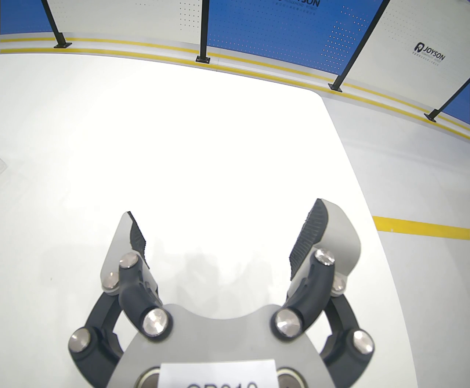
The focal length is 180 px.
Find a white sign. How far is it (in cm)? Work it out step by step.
Pixel: (258, 373)
Endpoints: (159, 373), (276, 373)
Span in pixels = 276 - 159 = 117 px
Physical span ≈ 3.1 cm
Distance = focal length * physical span / span in pixels = 180 * 3.1 / 117 = 4.8 cm
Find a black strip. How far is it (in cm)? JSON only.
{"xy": [335, 86], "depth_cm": 188.5}
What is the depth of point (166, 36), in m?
1.446
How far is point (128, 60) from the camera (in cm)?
37.9
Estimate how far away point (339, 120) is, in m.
1.606
